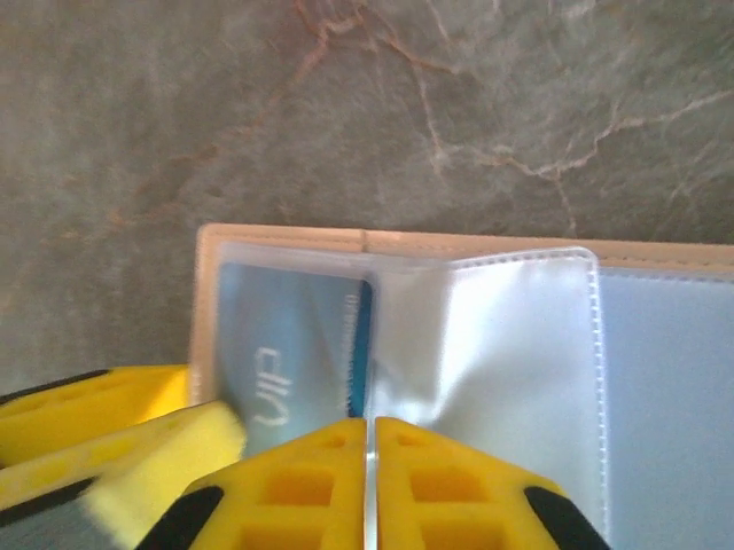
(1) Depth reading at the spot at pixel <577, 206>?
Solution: About 8.8 centimetres.
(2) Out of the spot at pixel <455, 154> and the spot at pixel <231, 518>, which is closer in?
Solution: It's the spot at pixel <231, 518>.
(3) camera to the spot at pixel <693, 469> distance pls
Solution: The spot at pixel <693, 469> sits about 7.5 centimetres away.
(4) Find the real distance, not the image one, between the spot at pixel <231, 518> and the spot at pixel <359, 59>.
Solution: About 10.8 centimetres.
